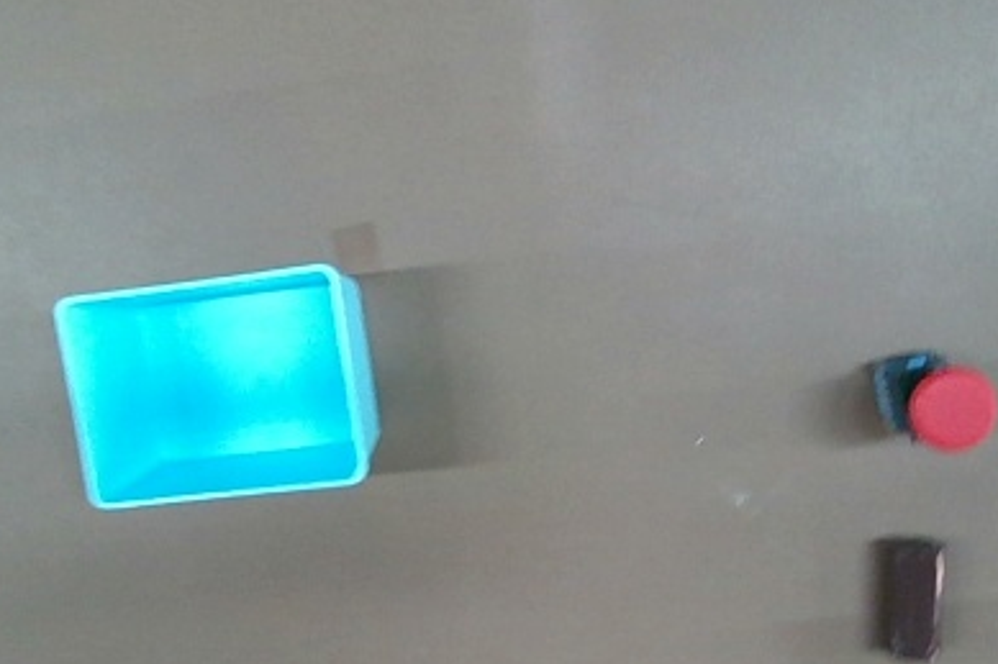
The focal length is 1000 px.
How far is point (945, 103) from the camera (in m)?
0.499
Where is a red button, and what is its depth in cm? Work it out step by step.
Pixel: (953, 403)
Edge pixels: (954, 367), (954, 449)
Size in the image = 449 − 367 = 82 px
Actual size ≈ 3.8 cm
Depth = focal length × actual size ÷ size in the image = 1000 × 3.8 ÷ 82 = 46.3 cm
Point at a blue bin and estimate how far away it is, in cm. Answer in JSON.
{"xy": [216, 388], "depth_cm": 56.4}
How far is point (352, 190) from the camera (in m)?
0.537
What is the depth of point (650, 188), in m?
0.521
